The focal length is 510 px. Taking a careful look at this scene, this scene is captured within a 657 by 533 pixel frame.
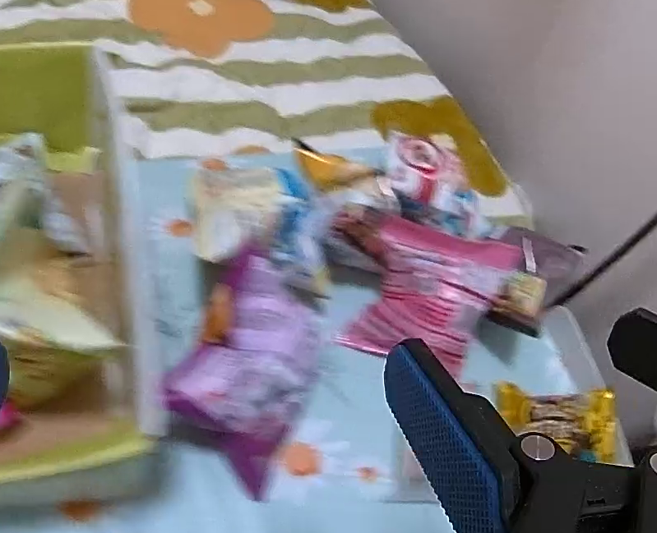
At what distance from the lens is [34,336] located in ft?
0.69

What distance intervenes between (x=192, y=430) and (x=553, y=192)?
0.88 meters

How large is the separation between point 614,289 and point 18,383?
3.127 ft

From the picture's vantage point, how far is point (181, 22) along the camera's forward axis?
2.801 ft

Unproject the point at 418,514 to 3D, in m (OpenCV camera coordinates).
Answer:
(0.075, 0.179, 0.334)

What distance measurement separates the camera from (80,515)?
260 mm

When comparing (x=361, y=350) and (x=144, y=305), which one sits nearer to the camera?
(x=144, y=305)

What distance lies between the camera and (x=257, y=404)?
0.27 metres

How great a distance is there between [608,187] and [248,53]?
0.73m

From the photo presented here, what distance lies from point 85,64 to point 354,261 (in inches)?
10.37

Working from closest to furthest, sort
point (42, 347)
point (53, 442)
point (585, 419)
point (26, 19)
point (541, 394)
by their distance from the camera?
point (42, 347)
point (53, 442)
point (585, 419)
point (541, 394)
point (26, 19)

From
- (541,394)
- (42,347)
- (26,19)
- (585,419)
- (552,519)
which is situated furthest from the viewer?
(26,19)

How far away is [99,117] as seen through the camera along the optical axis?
1.118ft

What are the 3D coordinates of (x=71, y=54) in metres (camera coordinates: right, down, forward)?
(-0.187, -0.158, 0.318)

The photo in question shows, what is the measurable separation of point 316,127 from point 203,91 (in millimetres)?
198

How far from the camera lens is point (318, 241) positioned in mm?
379

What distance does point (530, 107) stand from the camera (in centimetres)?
96.9

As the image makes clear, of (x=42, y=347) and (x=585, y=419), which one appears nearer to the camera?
(x=42, y=347)

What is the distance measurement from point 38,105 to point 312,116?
0.56 metres

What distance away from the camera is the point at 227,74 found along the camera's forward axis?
0.83m

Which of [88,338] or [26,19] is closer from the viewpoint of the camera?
[88,338]

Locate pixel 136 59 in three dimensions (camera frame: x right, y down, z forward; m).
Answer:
(-0.320, -0.357, 0.773)

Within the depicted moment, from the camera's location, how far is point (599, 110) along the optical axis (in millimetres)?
821
